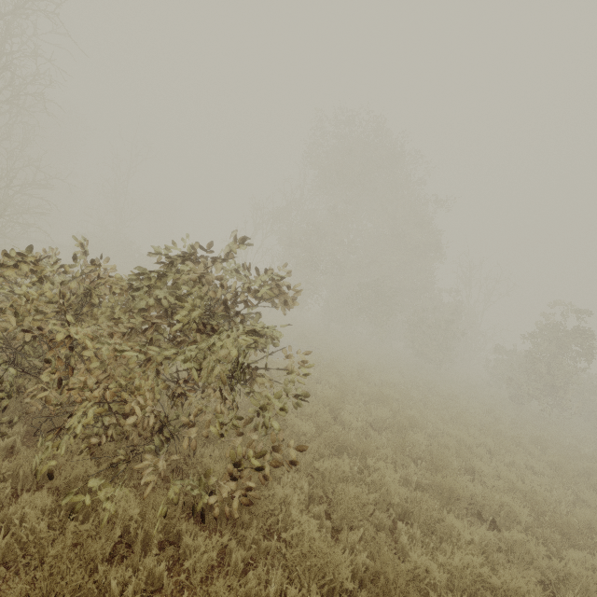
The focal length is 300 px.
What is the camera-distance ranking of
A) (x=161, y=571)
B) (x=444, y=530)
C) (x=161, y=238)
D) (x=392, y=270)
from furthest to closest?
1. (x=161, y=238)
2. (x=392, y=270)
3. (x=444, y=530)
4. (x=161, y=571)

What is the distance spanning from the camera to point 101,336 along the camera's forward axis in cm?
367

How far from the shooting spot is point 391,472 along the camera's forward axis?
18.0ft

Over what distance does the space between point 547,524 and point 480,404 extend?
10.3 meters

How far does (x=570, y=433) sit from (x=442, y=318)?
905cm

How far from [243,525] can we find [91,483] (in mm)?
1947

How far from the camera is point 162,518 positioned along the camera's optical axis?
11.3ft

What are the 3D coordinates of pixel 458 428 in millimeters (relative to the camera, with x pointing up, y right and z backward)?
(-3930, 4832, -9016)

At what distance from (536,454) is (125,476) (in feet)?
38.9

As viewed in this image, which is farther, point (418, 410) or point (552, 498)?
point (418, 410)

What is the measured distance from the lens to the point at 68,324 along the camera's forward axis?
3.34 metres

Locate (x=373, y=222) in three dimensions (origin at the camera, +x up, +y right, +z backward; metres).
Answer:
(6.44, 6.36, -25.28)

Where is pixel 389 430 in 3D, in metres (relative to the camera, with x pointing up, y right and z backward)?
(-3.64, 2.51, -8.24)

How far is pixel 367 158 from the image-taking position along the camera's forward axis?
23.2m

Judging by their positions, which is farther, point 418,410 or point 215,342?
point 418,410

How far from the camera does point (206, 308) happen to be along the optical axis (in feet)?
14.5

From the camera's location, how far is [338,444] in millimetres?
6352

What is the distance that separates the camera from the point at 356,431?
287 inches

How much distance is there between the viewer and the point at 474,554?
4.15 m

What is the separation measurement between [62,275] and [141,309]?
220cm

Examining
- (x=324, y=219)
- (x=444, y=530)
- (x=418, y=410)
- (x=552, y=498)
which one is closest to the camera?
(x=444, y=530)

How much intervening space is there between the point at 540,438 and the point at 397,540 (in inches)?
377

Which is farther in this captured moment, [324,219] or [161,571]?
[324,219]
